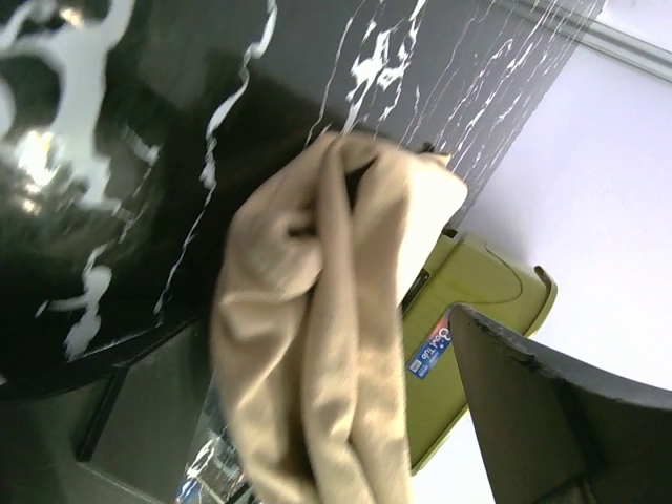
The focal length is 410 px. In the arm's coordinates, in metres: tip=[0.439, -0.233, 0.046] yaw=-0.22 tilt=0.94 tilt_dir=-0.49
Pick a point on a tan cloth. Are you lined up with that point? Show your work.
Tan cloth: pixel (307, 336)
Going straight down, the gripper lands at: (260, 255)
Error right in the image ≈ -0.018 m, ignoring height (the point only appears right of the landing spot because of the viewpoint)
Error up in the image ≈ 0.026 m, ignoring height (the point only appears below the landing spot because of the viewpoint)
Image right, in the arm's axes = (cos(yaw), sin(yaw)) = (cos(-0.22), sin(-0.22)) = (0.976, -0.218)
Image up, in the arm's axes = (-sin(yaw), cos(yaw)) = (0.218, 0.976)
Move = error right × image right + error up × image up = -0.018 × (0.976, -0.218) + 0.026 × (0.218, 0.976) = (-0.012, 0.029) m
New position = tip + move = (0.439, -0.233) + (-0.012, 0.029) = (0.427, -0.204) m
Length of the move = √((-0.012)² + 0.029²) = 0.031 m
Lined up (within 0.02 m)? 0.031 ≥ 0.02, so no
